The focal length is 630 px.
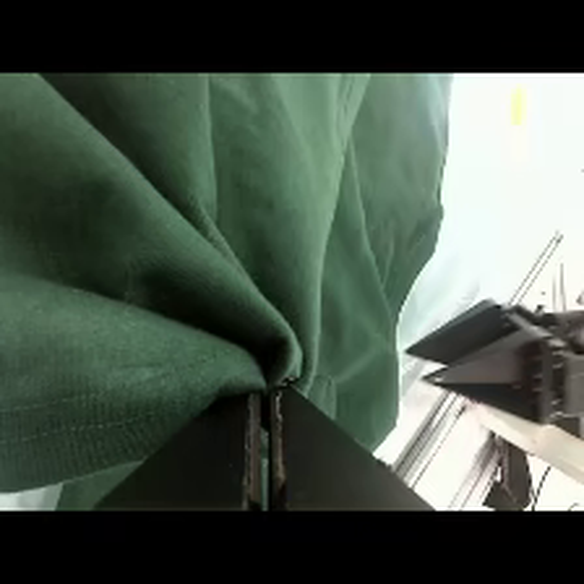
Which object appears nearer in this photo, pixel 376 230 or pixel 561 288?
pixel 376 230

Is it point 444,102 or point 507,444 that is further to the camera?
point 507,444

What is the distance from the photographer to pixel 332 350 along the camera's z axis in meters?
0.403

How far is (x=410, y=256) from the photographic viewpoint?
480 mm

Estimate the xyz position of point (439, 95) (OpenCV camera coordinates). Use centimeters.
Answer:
(12.8, -15.9, 48.1)

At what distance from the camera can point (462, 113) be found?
1.693 feet

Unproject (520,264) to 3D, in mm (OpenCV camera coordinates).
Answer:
(260, -40, 658)

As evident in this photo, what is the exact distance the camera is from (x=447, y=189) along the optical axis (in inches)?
20.29

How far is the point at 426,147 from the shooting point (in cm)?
47.6

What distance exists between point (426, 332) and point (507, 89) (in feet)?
0.792

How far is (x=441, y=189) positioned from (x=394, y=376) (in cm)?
16.7

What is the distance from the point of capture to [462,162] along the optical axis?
530mm

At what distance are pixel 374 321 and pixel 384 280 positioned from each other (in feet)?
0.152

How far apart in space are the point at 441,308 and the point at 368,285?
142mm

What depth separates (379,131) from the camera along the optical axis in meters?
0.428

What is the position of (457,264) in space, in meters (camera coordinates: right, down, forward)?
(0.163, -0.033, 0.550)

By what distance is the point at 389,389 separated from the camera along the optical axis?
1.437 ft

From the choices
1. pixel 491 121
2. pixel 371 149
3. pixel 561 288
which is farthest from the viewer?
pixel 561 288

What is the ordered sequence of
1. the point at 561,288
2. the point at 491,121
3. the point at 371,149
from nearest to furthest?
the point at 371,149 < the point at 491,121 < the point at 561,288

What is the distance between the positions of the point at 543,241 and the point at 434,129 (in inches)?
11.39

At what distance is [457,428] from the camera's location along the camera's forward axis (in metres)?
0.595

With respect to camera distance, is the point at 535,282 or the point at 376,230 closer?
the point at 376,230

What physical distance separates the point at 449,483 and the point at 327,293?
0.999ft
